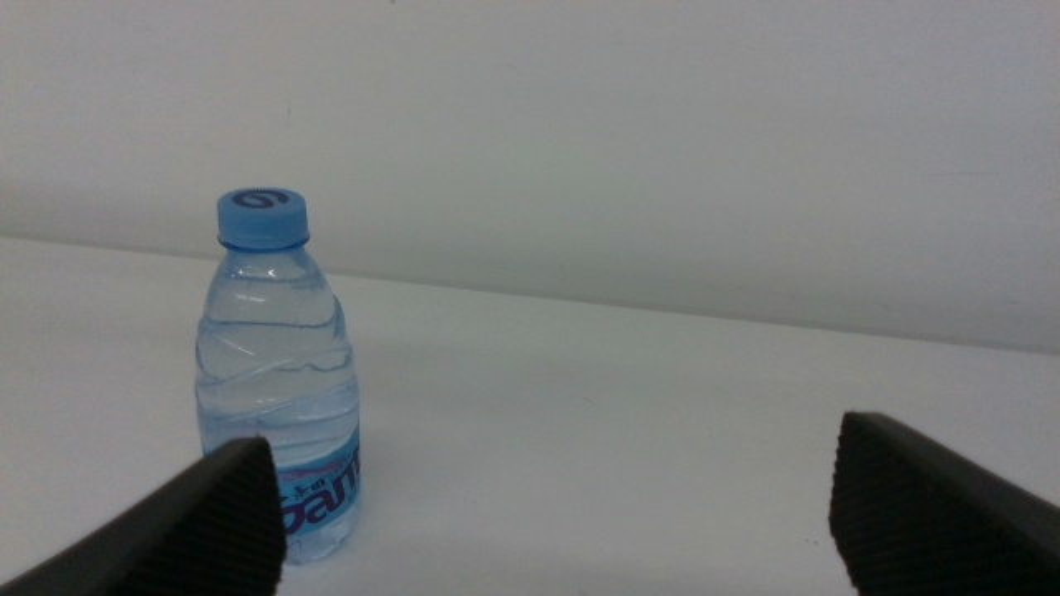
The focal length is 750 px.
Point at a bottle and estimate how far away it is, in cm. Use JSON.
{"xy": [277, 391], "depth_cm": 29.2}
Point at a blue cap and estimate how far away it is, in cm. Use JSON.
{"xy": [262, 222], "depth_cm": 26.9}
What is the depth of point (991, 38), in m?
0.534
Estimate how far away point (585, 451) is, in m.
0.425
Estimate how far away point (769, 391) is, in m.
0.502
